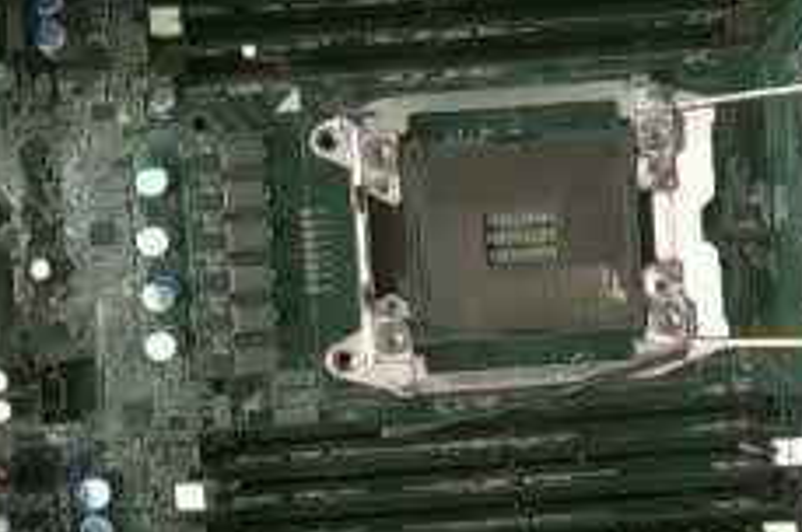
For the square metal-framed processor socket at (530, 236), the width is 8.5 centimetres.
